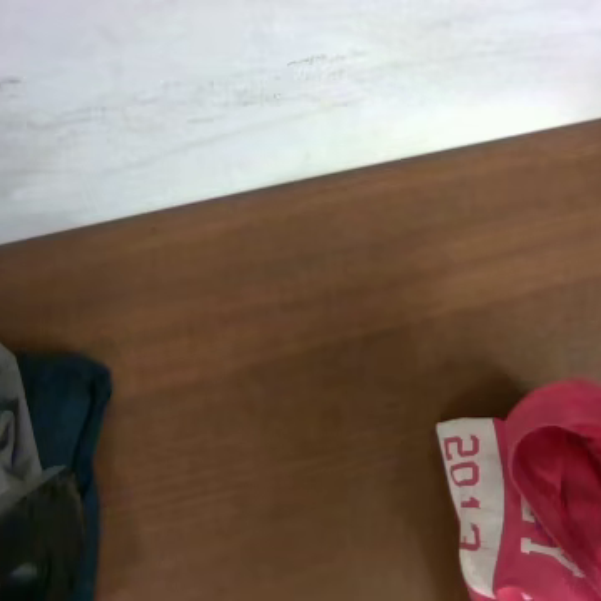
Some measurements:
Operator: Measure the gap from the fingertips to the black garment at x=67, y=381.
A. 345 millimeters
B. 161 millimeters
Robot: A
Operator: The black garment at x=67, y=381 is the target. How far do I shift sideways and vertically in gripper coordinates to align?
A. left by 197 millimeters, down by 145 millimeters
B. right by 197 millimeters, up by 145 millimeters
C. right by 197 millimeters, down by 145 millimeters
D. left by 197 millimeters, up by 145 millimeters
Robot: A
